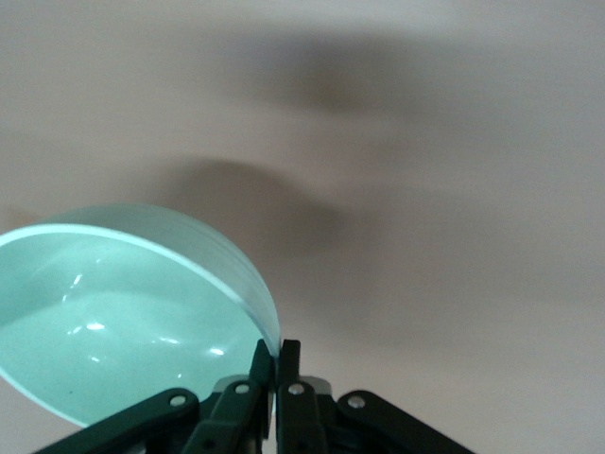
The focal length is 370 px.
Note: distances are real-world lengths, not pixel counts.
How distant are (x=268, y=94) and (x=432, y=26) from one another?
92 mm

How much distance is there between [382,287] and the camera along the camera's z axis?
10.43 inches

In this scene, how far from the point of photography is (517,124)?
201mm

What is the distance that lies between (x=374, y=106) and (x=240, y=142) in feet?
0.270

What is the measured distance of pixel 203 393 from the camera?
0.191 m

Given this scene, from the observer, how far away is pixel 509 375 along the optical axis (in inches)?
11.58

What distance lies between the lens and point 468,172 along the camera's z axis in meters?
0.217

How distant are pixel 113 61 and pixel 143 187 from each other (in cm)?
7.8

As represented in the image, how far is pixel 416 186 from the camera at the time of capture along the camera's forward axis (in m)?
0.225

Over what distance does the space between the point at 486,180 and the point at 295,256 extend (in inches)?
5.21

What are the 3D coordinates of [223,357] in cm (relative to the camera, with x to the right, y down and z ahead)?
(-4.4, 6.9, 19.7)

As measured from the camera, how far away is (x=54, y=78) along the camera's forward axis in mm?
217

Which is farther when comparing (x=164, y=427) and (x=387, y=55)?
(x=387, y=55)

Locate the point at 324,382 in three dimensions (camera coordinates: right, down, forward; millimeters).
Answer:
(7, 56, 132)

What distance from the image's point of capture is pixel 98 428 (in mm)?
97

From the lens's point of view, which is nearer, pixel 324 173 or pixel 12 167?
pixel 324 173

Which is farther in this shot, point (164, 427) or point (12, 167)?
point (12, 167)
